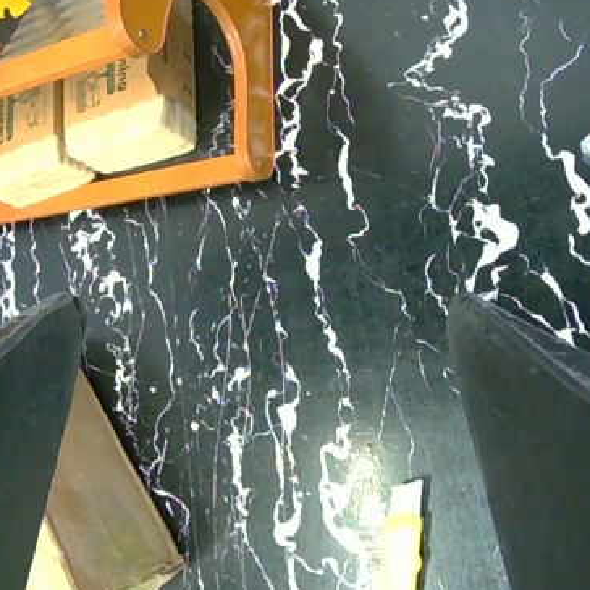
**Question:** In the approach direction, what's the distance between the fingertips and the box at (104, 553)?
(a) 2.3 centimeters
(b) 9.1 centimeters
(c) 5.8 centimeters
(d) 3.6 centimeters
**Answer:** a

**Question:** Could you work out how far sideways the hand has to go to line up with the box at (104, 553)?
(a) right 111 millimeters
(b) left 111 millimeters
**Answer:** b

